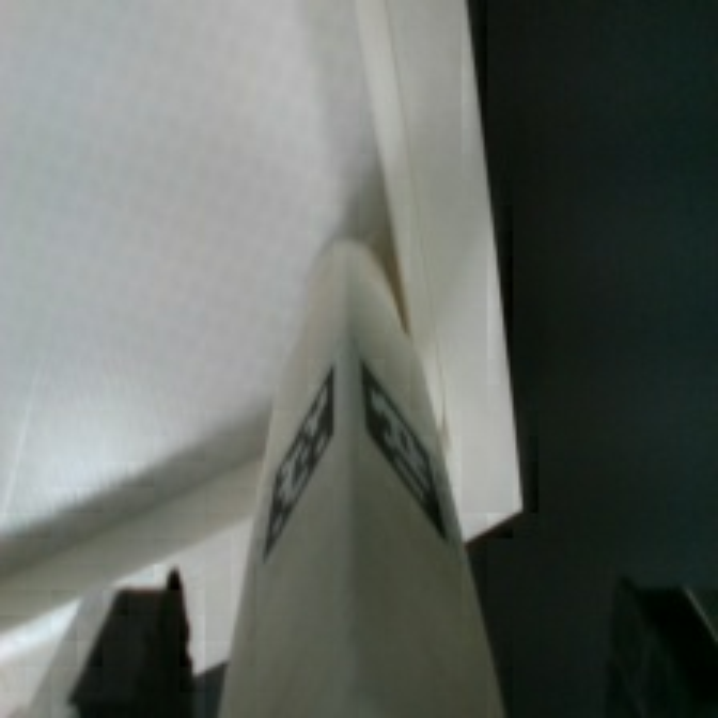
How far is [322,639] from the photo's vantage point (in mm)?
59

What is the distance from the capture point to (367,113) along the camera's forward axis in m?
0.166

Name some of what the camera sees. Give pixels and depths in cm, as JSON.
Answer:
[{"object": "upright leg", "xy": [354, 482], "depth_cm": 7.4}]

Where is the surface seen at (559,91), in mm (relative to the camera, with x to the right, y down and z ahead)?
(65, -49, 169)

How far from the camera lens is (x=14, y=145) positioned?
16.0 centimetres

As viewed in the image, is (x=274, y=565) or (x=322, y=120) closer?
(x=274, y=565)

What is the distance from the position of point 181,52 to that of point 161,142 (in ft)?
0.057

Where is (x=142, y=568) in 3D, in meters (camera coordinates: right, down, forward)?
(-0.073, 0.040, 0.168)

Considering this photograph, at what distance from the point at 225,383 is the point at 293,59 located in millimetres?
67

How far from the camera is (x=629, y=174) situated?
0.580ft

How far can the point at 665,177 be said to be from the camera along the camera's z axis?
0.178 meters

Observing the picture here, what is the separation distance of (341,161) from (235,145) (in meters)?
0.034

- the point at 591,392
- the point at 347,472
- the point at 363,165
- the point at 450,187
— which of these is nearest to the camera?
the point at 347,472

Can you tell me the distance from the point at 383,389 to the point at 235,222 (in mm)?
83

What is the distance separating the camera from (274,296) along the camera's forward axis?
0.576ft

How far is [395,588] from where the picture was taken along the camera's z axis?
0.219 ft

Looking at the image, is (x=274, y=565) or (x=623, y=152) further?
(x=623, y=152)

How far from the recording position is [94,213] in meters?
0.166
